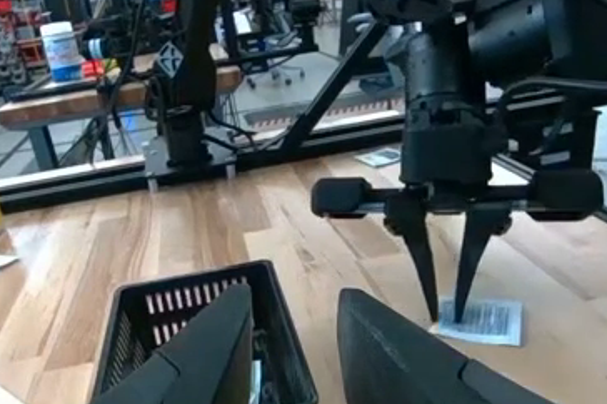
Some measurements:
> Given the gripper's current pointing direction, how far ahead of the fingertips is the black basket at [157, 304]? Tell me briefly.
About 24.6 cm along the axis.
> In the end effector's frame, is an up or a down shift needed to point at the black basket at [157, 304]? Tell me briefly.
You'd move down.
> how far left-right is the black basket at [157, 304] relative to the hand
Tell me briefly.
Probably 8.1 cm left.
